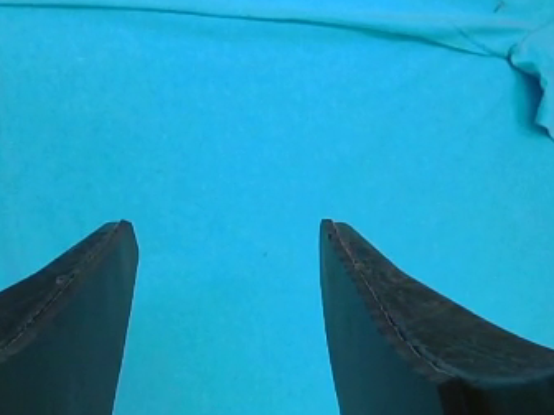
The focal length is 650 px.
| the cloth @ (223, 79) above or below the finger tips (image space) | above |
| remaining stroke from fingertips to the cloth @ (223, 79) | 19.1 centimetres |
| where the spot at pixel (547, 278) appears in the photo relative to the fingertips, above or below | below |
